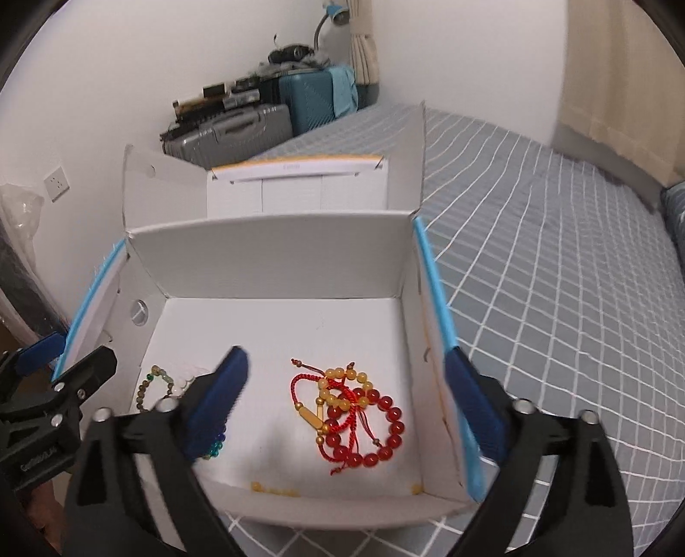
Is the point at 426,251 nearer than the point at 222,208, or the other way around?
the point at 426,251

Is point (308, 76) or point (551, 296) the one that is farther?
point (308, 76)

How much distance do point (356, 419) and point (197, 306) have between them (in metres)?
0.246

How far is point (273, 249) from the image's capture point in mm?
264

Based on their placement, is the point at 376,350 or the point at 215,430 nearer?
the point at 215,430

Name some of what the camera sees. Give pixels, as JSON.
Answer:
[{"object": "yellow bead bracelet", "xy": [342, 385]}, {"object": "red bead bracelet", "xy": [386, 430]}]

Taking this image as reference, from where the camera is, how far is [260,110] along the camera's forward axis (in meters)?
0.771

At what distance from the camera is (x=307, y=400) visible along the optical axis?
0.234m

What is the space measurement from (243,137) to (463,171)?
27.19 inches

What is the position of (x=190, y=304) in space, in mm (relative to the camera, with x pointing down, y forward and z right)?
(35, 317, -206)

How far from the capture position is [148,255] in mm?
266

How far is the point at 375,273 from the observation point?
286 millimetres

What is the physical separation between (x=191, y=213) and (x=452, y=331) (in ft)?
1.453

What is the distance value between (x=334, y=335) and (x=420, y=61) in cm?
120.7

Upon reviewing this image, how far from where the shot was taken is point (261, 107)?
79.3 centimetres

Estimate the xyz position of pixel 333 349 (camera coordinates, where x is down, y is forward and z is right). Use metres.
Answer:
(0.074, 0.273, -0.010)

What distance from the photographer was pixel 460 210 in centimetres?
48.6

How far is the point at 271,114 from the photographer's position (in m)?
0.786
